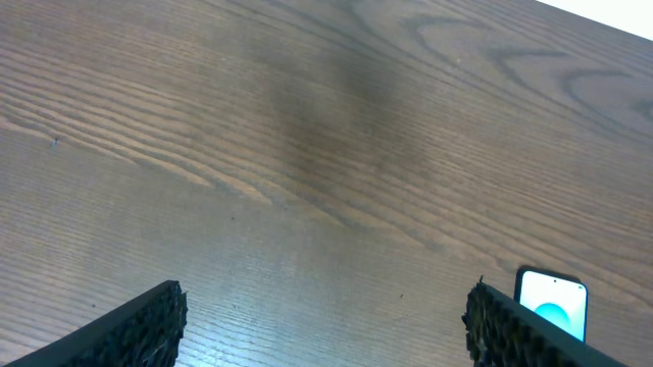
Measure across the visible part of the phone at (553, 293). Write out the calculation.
Actual size ≈ 8.1 cm
Opposite edges: (518, 272), (587, 314)
Size in pixels = sqrt((587 - 518)^2 + (314 - 272)^2) = 81 px
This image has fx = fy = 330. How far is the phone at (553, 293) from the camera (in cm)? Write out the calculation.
Depth = focal length * actual size / size in pixels = 330 * 8.1 / 81 = 33.0 cm
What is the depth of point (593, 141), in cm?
39.6
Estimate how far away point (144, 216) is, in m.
0.32
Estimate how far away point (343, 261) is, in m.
0.33
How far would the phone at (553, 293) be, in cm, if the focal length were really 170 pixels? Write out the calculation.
Depth = focal length * actual size / size in pixels = 170 * 8.1 / 81 = 17.0 cm
